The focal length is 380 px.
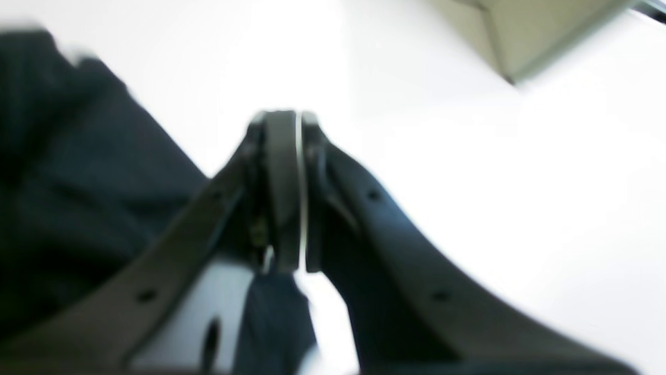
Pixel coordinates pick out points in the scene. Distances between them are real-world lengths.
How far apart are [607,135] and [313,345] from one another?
1.151ft

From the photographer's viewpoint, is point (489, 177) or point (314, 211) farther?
point (489, 177)

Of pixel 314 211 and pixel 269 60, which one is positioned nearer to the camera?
pixel 314 211

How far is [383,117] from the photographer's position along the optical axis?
0.857ft

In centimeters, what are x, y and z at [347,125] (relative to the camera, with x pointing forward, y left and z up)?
(24.4, -0.8, 4.0)

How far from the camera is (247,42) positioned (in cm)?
23.9

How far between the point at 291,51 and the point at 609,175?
0.290m

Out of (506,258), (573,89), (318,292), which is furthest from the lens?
(573,89)

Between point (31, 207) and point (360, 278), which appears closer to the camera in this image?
point (360, 278)

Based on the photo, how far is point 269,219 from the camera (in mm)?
98

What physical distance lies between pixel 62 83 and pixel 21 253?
86mm

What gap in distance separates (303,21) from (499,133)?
17.4cm

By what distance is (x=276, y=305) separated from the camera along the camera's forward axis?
17.7 cm

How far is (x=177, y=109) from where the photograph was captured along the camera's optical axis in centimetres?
19.7

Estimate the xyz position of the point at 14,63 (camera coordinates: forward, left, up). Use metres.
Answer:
(0.167, 0.155, 0.060)

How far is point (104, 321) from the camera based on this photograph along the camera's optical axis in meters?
0.050

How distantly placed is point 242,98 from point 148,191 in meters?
0.080

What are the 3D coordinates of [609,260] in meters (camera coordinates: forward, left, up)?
(0.295, -0.197, -0.051)

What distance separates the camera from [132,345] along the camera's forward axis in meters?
0.047

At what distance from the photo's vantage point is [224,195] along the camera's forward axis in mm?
82

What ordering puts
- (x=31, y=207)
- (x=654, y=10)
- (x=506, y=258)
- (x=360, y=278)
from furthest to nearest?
(x=654, y=10)
(x=506, y=258)
(x=31, y=207)
(x=360, y=278)

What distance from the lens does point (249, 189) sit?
9.0 cm

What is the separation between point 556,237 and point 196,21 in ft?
0.930
